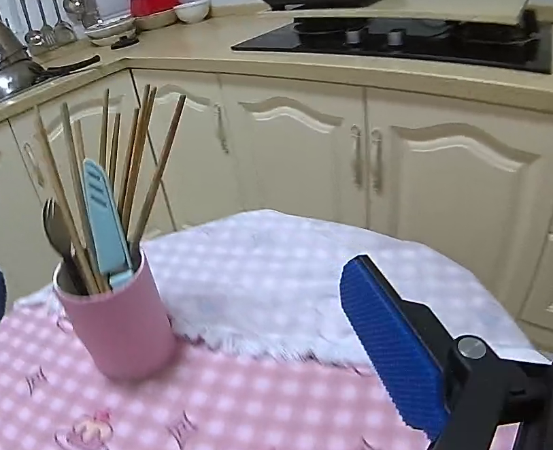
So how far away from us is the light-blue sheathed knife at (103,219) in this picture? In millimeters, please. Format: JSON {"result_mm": 330}
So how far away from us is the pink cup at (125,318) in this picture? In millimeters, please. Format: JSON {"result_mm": 314}
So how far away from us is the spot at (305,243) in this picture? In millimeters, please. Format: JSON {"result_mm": 486}
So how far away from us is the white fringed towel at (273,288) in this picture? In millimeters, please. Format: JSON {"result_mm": 436}
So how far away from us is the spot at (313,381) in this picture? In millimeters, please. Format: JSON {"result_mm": 343}
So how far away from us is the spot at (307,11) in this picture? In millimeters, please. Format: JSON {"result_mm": 881}
